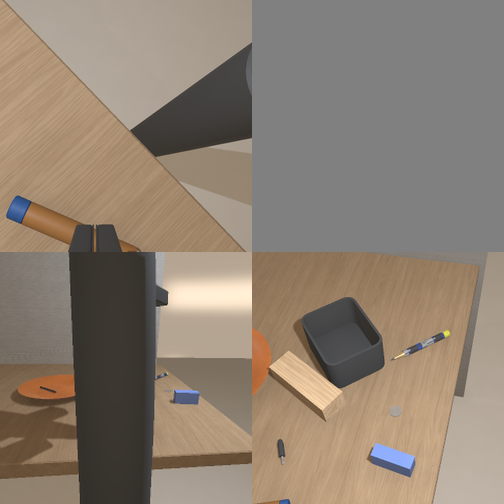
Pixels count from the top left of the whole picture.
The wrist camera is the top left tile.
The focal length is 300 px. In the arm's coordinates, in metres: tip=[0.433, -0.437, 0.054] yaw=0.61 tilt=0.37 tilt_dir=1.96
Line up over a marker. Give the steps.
Marker: pixel (66, 231)
Where the gripper would land: (85, 217)
Error right in the image ≈ -0.016 m
Error up in the image ≈ -0.007 m
Image right, in the arm's axes = (cos(yaw), sin(yaw)) = (cos(0.61), sin(0.61)) = (0.820, 0.573)
Image up, in the arm's axes = (-sin(yaw), cos(yaw)) = (-0.573, 0.820)
Move = error right × image right + error up × image up = -0.016 × (0.820, 0.573) + (-0.007) × (-0.573, 0.820) = (-0.009, -0.015) m
New position = tip + move = (0.433, -0.437) + (-0.009, -0.015) = (0.424, -0.452) m
Length of the move = √((-0.009)² + (-0.015)²) = 0.017 m
Already lined up (within 0.02 m)? 0.017 < 0.02, so yes
